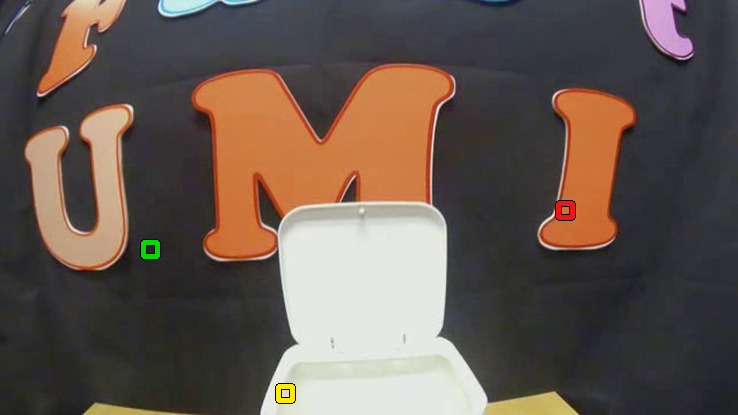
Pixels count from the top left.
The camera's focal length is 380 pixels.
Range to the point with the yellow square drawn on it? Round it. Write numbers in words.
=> Thirty-one centimetres
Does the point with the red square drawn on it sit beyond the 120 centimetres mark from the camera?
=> Nope
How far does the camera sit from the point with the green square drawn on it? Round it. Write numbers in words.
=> Fifty centimetres
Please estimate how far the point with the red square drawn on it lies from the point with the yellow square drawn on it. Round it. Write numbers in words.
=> Forty-eight centimetres
